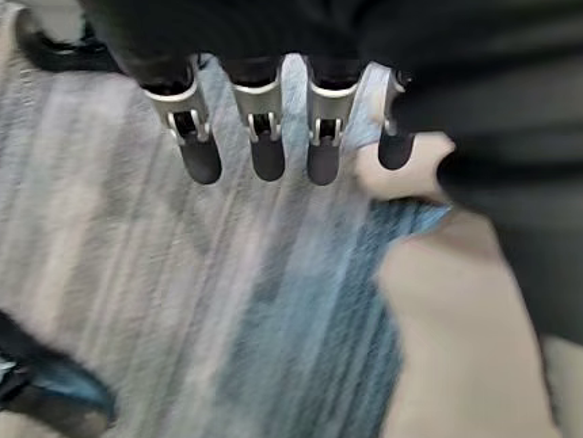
From the camera, how far is the spot at pixel 124,143, in centimeters? No need to be exact.
Answer:
53 cm.
Could you estimate how far the spot at pixel 125,105 is from the camera, in centimeters? No need to be exact.
Answer:
53 cm.
What is the depth value of the spot at pixel 50,163, in centimeters? No need to be exact.
Answer:
53 cm.
Looking at this photo, what's the depth of the spot at pixel 267,404, in centimeters? No need to be exact.
Answer:
60 cm.
What is the distance between the camera and the spot at pixel 12,286, in centimeters? No need to be exact.
Answer:
54 cm.
How far away from the viewer does the spot at pixel 232,190 sit, in centimeters? No need to be exact.
Answer:
55 cm.
